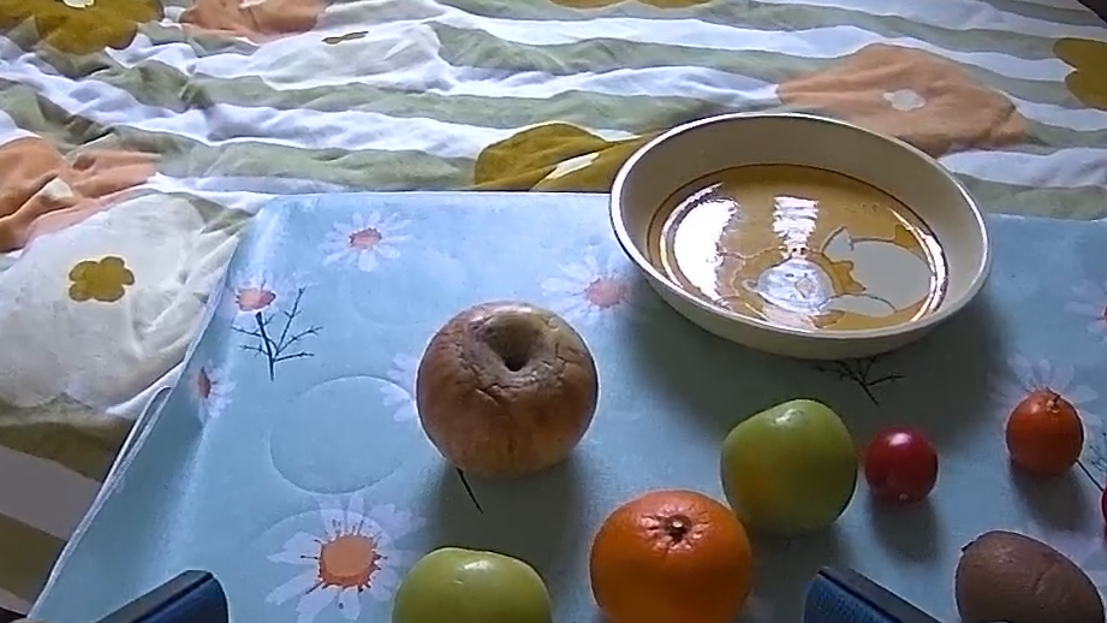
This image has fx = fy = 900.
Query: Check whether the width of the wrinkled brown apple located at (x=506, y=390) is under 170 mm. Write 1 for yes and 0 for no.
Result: 1
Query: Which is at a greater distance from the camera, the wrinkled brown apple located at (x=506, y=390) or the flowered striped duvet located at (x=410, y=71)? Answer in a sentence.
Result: From the camera's viewpoint, the farther of the wrinkled brown apple located at (x=506, y=390) and the flowered striped duvet located at (x=410, y=71) is the flowered striped duvet.
